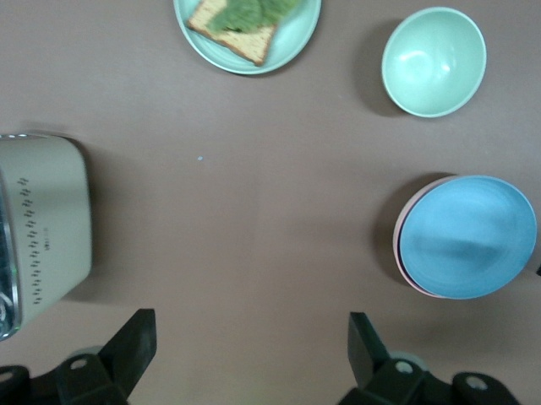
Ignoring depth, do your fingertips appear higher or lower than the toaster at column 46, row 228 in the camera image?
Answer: lower
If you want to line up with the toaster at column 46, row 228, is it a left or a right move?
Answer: left
